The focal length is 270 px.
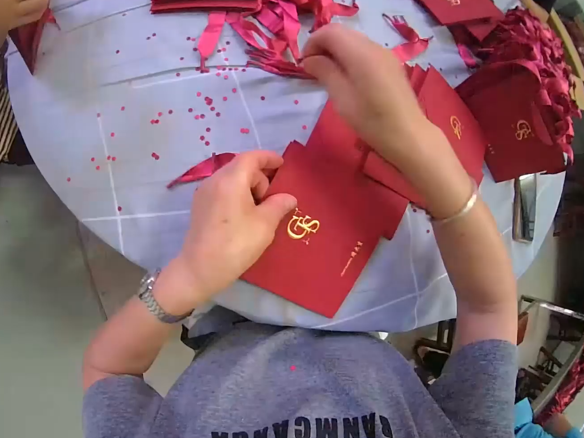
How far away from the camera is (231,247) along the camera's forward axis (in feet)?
0.657

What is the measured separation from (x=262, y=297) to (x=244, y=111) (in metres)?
0.200

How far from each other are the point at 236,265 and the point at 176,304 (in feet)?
0.199

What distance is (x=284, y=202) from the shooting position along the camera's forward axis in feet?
0.804

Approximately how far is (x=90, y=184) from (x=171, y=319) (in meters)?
0.181

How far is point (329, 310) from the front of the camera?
0.962 ft

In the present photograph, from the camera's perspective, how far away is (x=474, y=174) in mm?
297

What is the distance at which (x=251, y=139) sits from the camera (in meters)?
0.279

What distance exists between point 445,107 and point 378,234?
0.185 m

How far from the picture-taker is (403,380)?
22.2 cm

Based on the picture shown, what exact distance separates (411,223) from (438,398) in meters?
0.202

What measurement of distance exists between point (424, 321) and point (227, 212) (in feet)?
0.993

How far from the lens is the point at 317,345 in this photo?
0.289m

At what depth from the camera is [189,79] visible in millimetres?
263

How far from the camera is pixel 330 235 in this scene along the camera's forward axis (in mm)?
283

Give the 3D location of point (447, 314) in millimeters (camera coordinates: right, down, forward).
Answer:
(233, 136, 337)

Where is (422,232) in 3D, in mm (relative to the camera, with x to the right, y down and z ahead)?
(165, 15, 316)

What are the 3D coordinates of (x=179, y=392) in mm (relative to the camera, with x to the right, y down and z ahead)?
(-107, 174, 216)
